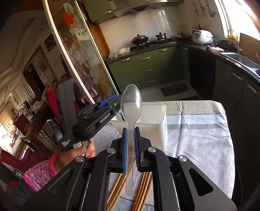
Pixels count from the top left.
<question>Okay, the point at (81,71) versus the cloth-covered table at (203,130): which one's closer to the camera? Format: JSON</question>
<answer>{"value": "cloth-covered table at (203,130)"}</answer>
<question>At what distance from the camera does the point at (100,144) appear? Give it in cm. Format: JSON</question>
<answer>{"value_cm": 39.9}</answer>
<question>From the camera, how far is the point at (131,114)? Give it in cm. Format: JSON</question>
<answer>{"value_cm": 12.9}</answer>
<question>From this vantage point, how far off is the point at (183,57)? Give it in cm. Format: JSON</question>
<answer>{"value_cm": 130.0}</answer>
